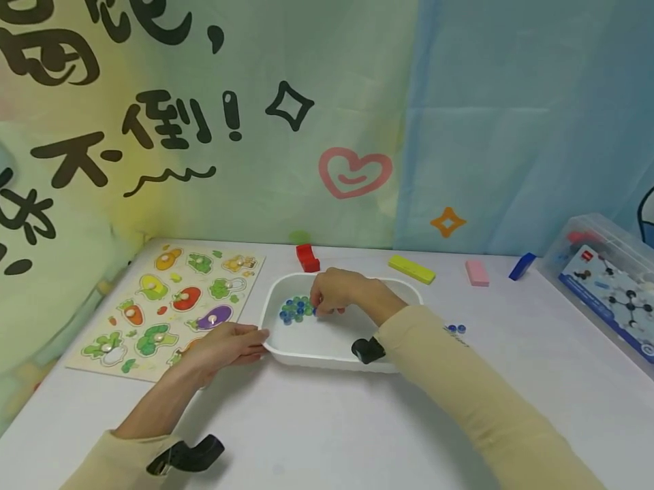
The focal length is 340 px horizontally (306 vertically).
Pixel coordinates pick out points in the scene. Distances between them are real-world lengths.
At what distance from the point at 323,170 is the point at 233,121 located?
160 mm

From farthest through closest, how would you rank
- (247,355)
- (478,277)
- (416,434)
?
1. (478,277)
2. (247,355)
3. (416,434)

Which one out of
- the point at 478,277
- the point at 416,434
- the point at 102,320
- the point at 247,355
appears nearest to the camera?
the point at 416,434

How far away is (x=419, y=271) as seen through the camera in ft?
2.101

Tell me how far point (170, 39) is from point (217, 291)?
16.62 inches

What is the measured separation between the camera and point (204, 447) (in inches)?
14.48

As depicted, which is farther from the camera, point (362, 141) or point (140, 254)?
point (140, 254)

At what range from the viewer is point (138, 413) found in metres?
0.347

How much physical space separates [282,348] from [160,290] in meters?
0.258

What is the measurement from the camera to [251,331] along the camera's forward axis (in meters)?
0.467

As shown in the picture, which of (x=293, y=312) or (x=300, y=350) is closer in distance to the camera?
(x=300, y=350)

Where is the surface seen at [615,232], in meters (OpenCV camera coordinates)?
(0.451, -0.022, 0.521)

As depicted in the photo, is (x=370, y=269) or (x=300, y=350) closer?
(x=300, y=350)

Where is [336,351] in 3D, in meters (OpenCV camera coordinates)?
(0.014, 0.179, 0.508)

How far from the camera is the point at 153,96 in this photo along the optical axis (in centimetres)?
49.9

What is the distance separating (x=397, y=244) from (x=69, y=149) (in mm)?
564

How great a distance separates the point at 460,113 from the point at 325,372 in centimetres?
45.5

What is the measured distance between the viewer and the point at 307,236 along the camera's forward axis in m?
0.699

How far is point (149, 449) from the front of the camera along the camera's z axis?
336 mm

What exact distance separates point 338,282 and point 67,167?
0.421 m

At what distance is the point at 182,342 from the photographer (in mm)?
527

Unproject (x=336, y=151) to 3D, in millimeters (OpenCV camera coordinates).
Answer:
(15, -165, 533)

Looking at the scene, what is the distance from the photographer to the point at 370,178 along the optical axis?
570 mm
